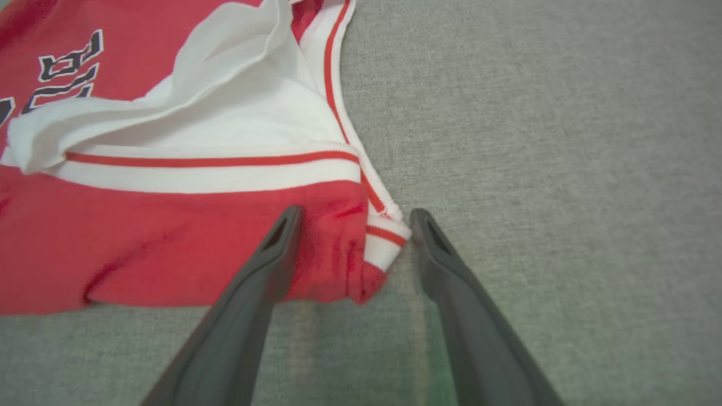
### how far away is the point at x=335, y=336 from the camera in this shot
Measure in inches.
Close to 3.6in.

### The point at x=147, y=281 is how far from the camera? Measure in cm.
Roughly 10.3cm.

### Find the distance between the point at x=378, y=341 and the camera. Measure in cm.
9.0cm, roughly.

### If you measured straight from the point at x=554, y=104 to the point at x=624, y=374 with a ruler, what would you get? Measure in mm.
Approximately 104mm.

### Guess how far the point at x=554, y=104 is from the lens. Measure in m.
Depth: 0.118m.

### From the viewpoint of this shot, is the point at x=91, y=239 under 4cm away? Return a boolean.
false

